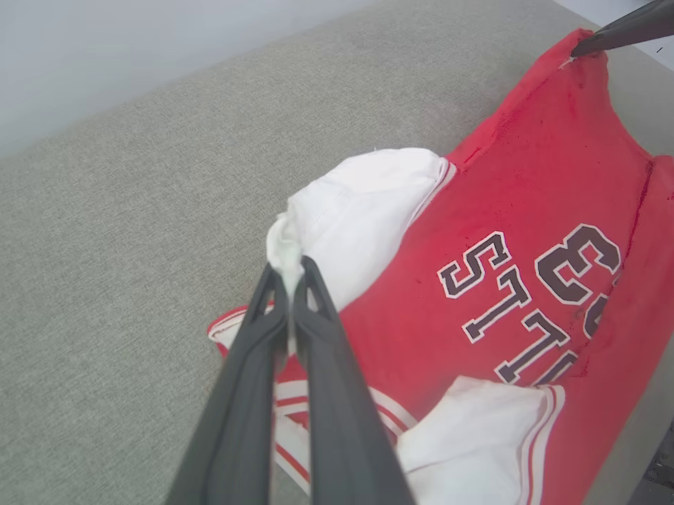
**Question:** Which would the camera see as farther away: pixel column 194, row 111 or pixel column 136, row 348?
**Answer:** pixel column 194, row 111

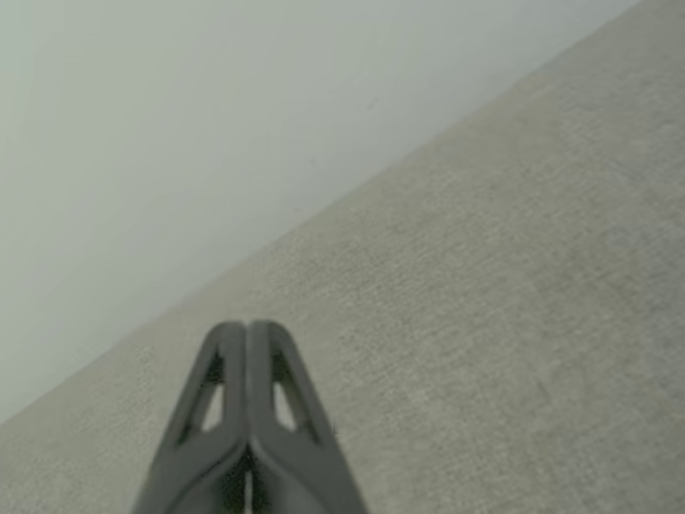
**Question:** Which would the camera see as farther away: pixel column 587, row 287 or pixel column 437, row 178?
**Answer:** pixel column 437, row 178

